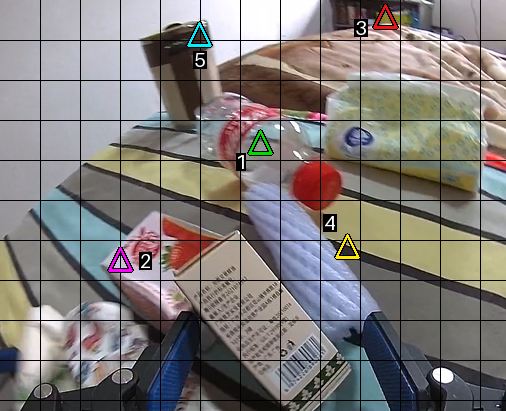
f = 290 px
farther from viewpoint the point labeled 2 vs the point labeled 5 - The point labeled 5.
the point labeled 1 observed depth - 196 mm.
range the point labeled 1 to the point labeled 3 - 2171 mm.
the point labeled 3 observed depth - 1638 mm.
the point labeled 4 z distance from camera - 172 mm.
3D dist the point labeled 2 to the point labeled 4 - 134 mm.
